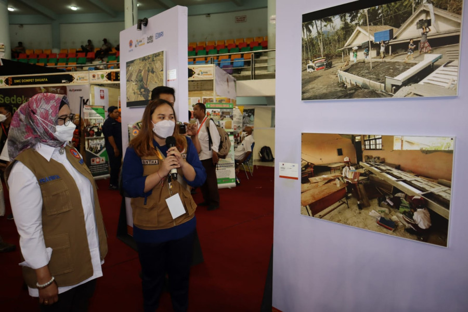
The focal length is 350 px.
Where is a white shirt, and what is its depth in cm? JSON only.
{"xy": [34, 213], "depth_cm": 165.6}
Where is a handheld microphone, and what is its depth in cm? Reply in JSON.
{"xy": [169, 145], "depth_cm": 217.5}
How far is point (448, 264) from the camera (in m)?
1.782
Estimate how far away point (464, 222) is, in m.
1.714
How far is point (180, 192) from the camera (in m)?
2.268
